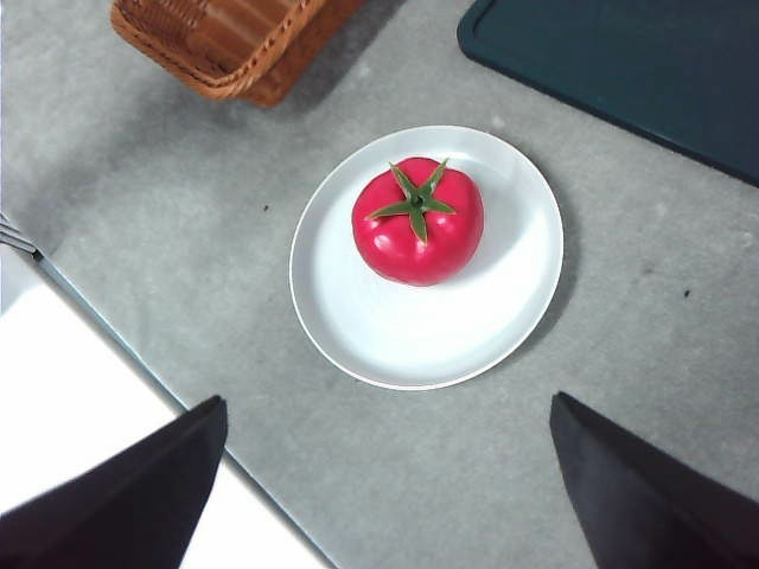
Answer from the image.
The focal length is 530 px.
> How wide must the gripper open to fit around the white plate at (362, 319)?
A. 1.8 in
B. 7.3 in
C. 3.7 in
B. 7.3 in
